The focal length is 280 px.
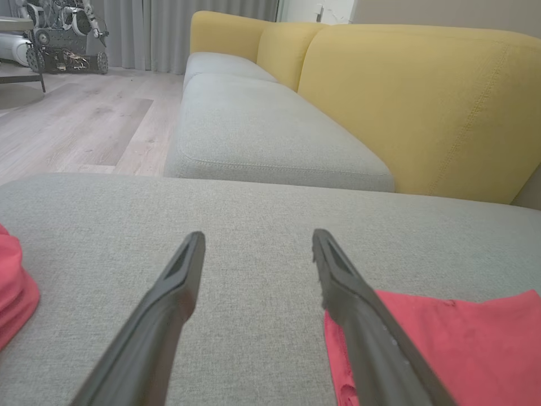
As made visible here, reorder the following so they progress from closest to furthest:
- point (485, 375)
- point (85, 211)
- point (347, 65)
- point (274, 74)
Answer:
point (485, 375) → point (85, 211) → point (347, 65) → point (274, 74)

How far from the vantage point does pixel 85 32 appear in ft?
8.551

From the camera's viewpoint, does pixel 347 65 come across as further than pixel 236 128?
Yes

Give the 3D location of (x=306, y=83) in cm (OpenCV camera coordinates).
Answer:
(18.5, -62.1, 145.9)

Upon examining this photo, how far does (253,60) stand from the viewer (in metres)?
2.625

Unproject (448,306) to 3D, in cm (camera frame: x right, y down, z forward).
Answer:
(14.6, 8.5, 22.4)

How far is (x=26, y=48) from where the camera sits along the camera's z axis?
2.350 meters

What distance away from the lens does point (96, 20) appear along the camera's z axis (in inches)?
103.55

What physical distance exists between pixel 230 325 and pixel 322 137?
0.625 metres

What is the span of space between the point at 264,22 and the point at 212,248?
2.862 m

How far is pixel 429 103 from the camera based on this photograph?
27.20 inches

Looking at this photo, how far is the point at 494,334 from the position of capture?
21.0 cm

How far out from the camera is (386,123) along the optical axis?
0.829 m

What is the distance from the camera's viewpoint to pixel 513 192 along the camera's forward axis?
72.9cm

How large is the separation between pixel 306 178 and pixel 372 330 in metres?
0.575

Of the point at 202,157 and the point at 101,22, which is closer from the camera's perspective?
the point at 202,157

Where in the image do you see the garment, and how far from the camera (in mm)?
(477, 343), 200 mm

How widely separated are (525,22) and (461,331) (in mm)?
999
